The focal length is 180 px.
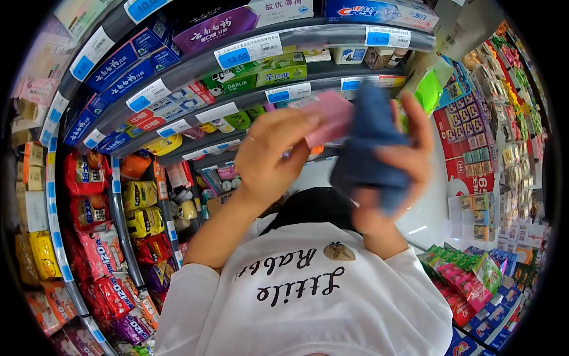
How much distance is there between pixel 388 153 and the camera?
0.102 meters

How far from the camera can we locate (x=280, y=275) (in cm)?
24.9

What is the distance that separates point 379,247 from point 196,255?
310 millimetres

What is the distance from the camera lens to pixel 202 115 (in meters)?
0.375

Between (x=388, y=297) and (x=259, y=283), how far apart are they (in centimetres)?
18.3

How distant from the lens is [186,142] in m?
0.648

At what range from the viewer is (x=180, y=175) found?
101.1 cm

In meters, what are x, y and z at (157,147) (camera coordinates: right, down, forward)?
(-0.458, -0.120, 0.585)

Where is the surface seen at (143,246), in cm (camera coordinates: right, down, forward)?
(-58.5, 29.2, 59.7)

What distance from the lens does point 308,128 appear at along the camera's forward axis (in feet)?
0.476

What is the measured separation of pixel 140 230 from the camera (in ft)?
1.948

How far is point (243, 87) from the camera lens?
0.335 metres

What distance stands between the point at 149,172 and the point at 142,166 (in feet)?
0.156

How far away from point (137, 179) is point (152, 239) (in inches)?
12.97

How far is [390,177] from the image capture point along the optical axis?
0.354 feet

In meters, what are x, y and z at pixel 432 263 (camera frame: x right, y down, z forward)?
(0.770, 0.416, 0.586)
